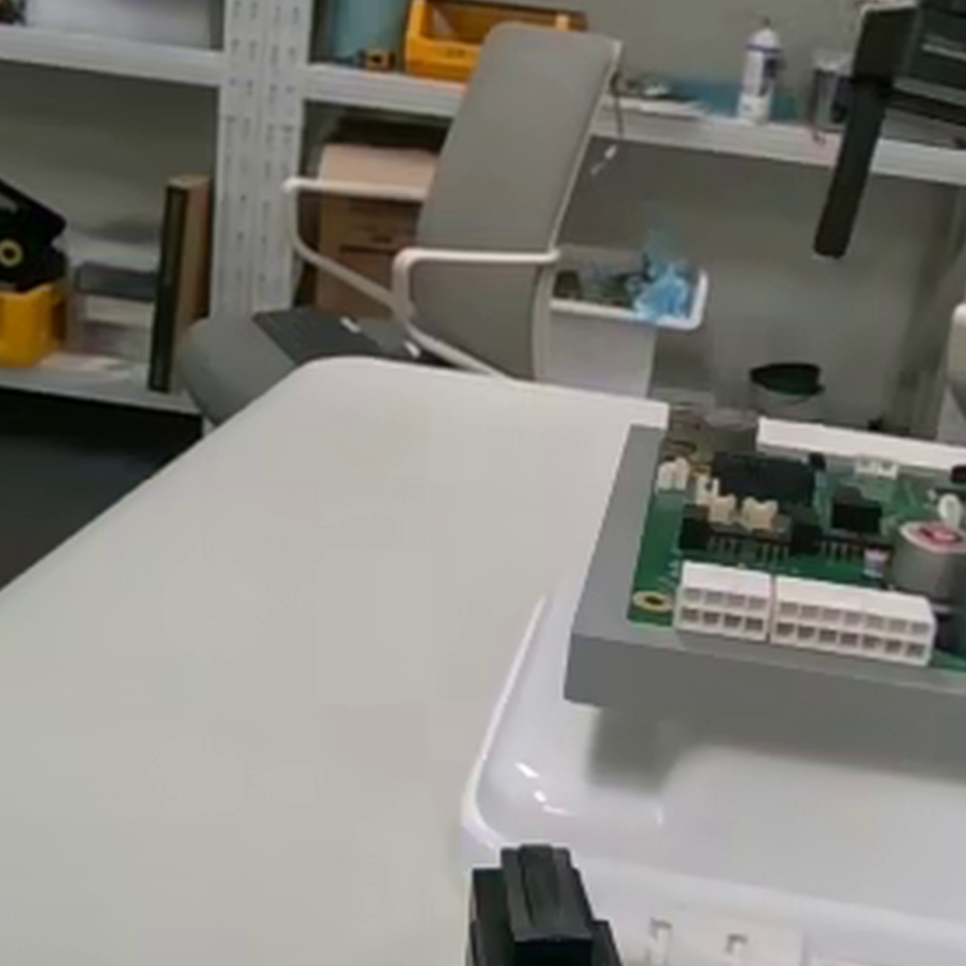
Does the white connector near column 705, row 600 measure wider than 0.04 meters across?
Nope.
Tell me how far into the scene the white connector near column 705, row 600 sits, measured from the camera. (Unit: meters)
It's 0.288 meters away.
